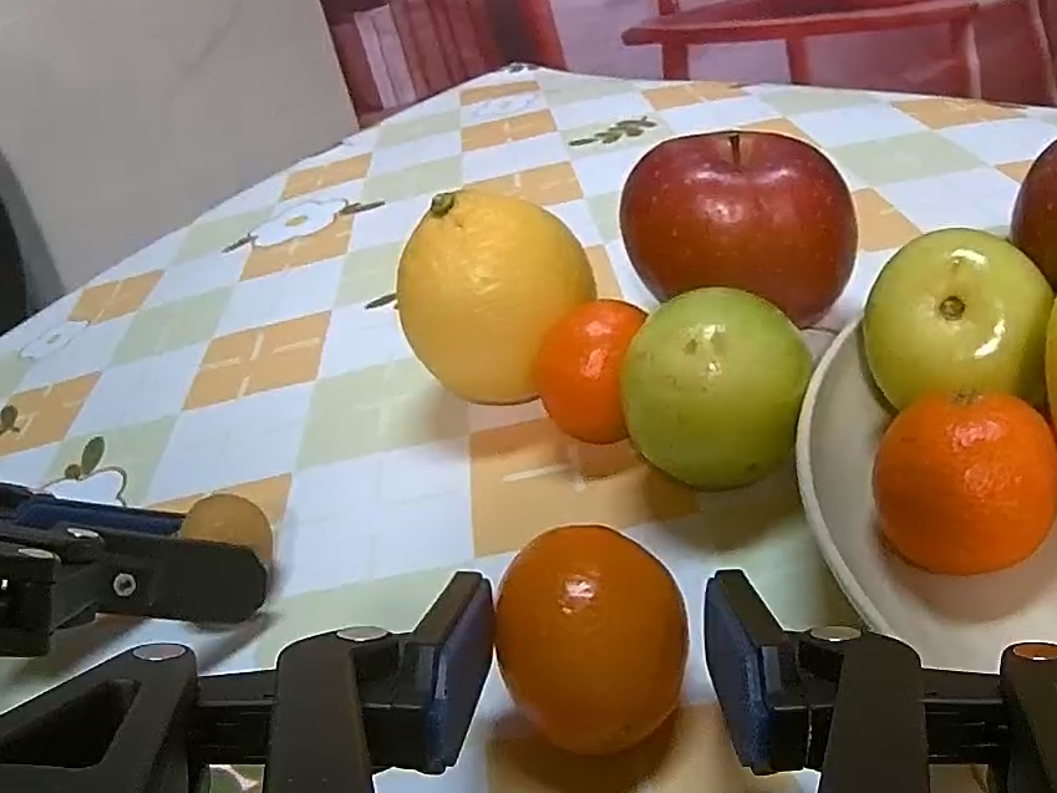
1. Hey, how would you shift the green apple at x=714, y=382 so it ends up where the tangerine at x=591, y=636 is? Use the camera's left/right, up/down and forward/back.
left 25 mm, down 38 mm, back 56 mm
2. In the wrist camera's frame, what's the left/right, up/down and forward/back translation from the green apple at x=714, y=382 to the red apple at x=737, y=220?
right 13 mm, up 42 mm, forward 48 mm
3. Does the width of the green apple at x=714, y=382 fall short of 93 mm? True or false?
true
